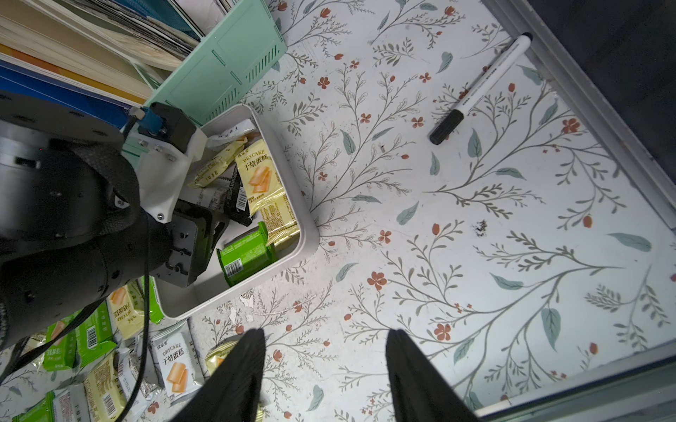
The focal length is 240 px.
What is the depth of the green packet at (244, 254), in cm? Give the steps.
Real size ≈ 6.5 cm
Opposite edges: (222, 268), (266, 242)
Size in pixels = √((266 − 222)² + (268 − 242)²) = 51 px
Distance = focal length × real size ÷ size in pixels = 240 × 6.5 ÷ 51 = 30.6 cm
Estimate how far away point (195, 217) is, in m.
0.243
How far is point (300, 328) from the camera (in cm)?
27.9
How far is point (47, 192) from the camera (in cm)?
12.6
